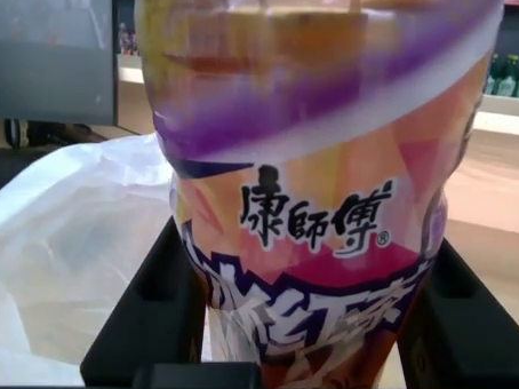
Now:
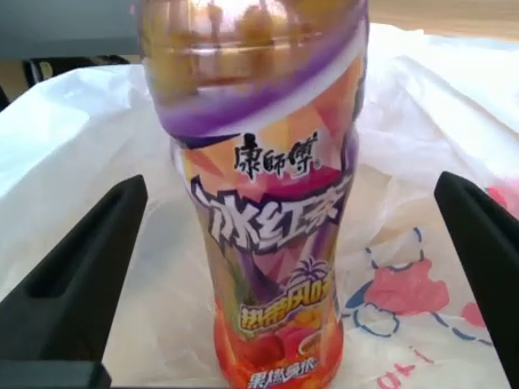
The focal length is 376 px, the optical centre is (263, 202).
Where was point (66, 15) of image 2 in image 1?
[54, 96]
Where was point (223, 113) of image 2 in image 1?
moved
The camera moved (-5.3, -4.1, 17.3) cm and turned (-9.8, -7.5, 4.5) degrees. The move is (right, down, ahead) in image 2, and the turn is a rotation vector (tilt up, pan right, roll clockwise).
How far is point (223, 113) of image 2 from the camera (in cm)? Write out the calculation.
Match in image 1: it moved, so can't triangulate
Depth ≈ 9.0 cm
